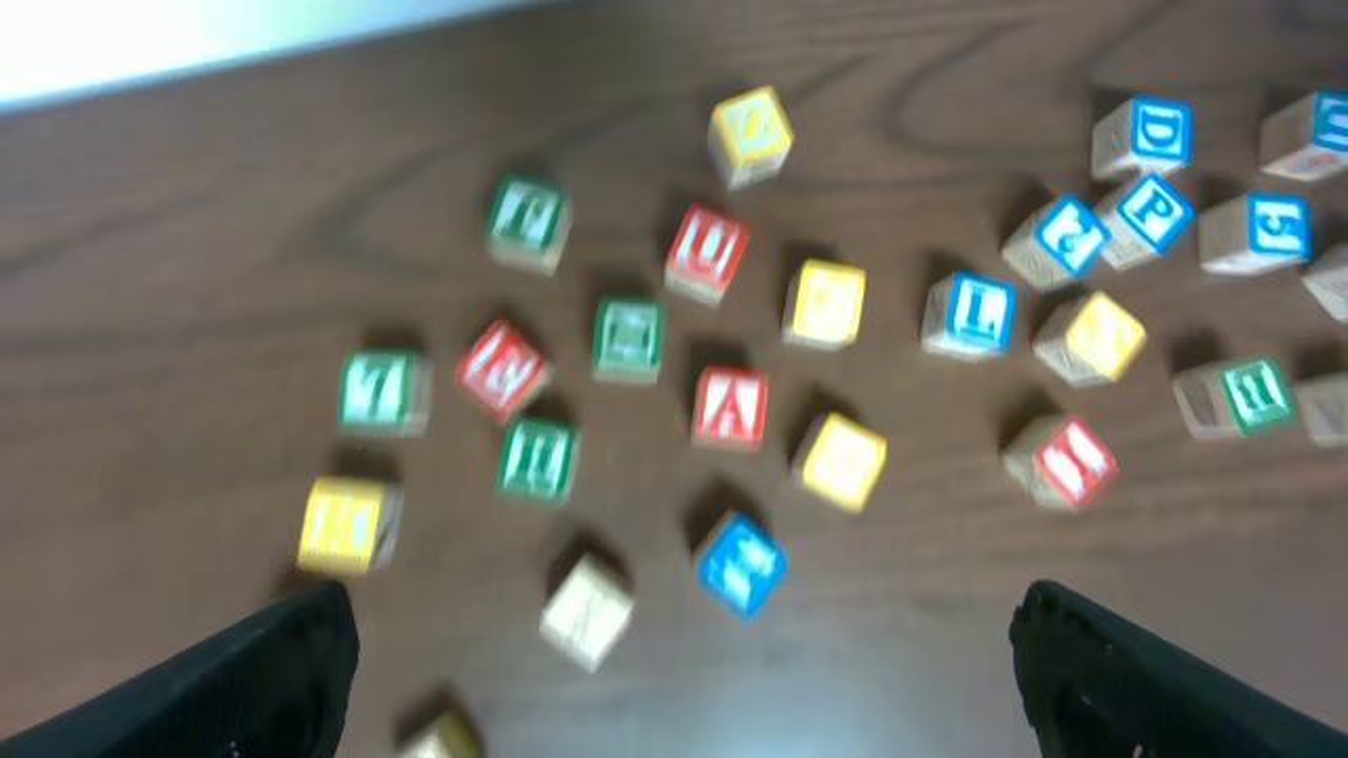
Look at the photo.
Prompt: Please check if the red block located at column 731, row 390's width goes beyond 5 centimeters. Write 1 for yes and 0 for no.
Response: 0

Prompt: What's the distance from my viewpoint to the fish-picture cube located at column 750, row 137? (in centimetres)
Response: 31.9 centimeters.

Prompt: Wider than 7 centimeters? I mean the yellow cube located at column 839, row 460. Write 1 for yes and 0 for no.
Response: 0

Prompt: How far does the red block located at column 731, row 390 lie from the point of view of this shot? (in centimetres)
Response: 30.5 centimeters.

